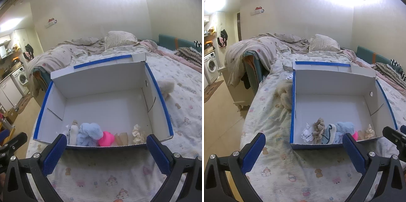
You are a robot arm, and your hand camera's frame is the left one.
Q: Estimate the distance between the camera and the spot at (x=184, y=83). A rough figure will do.
A: 0.38 metres
Q: So how far is the cream scrunchie located at (x=137, y=134) from the light blue plush located at (x=89, y=133)? A rough figure will do.
A: 0.13 metres
Q: how far apart the spot at (x=173, y=96) and the spot at (x=78, y=113)
A rough figure will do.
A: 0.39 metres
Q: I'd like to know the distance between the spot at (x=184, y=83) and the spot at (x=148, y=51). A rough figure will do.
A: 0.67 metres
Q: how far away is the spot at (x=175, y=118) from the spot at (x=148, y=157)
A rough figure will do.
A: 0.17 metres
Q: Looking at this photo, is the spot at (x=148, y=51) farther from the camera than the light blue plush located at (x=89, y=133)?
A: yes
Q: How far into the scene is the spot at (x=175, y=118), counting from the camera? A rough figure will do.
A: 0.26 metres
Q: the depth at the cream scrunchie located at (x=137, y=134)? A rough figure will do.
A: 0.24 metres
